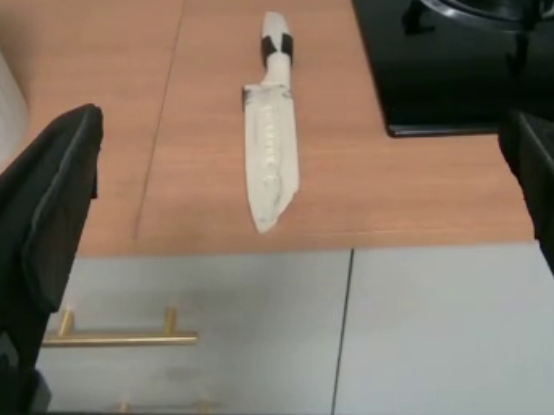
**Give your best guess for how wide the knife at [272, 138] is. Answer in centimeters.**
4.0 centimeters

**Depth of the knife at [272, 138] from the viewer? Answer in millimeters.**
409 millimeters

